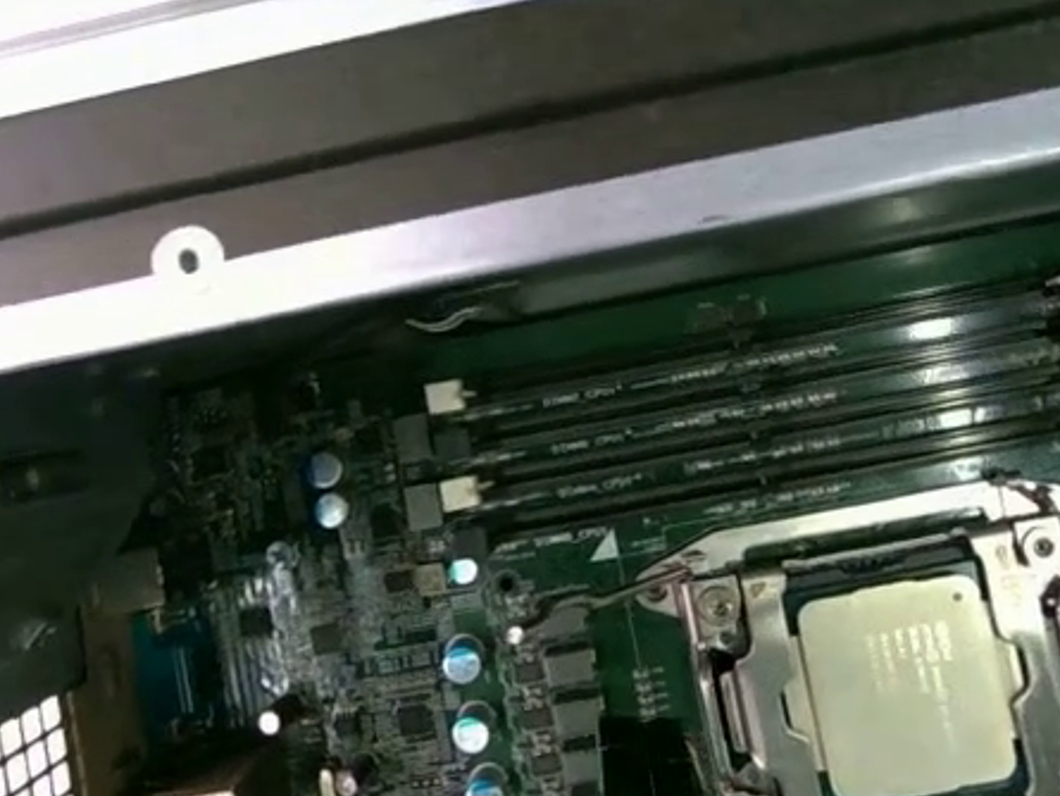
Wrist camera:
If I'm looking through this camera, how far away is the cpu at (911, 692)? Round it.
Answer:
20 centimeters
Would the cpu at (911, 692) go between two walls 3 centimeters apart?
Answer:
no
